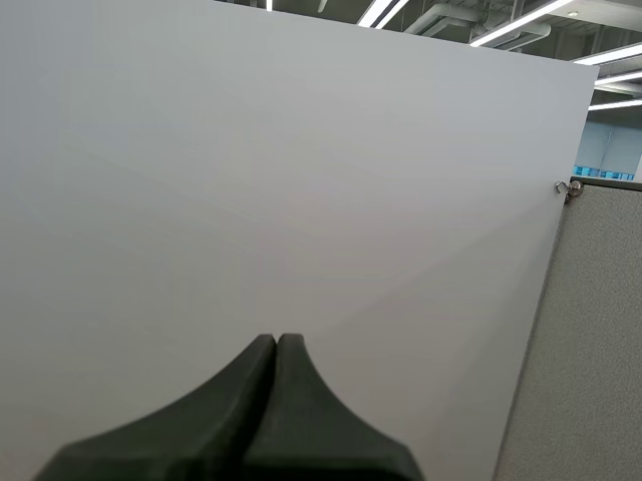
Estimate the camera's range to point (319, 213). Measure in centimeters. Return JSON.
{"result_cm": 48.3}
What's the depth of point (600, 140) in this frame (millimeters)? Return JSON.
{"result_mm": 4099}
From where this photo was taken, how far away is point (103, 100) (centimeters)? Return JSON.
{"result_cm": 41.8}
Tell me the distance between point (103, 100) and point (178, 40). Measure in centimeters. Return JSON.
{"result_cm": 10.4}
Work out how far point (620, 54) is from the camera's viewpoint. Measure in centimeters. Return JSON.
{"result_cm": 319.9}
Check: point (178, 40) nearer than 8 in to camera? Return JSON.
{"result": false}
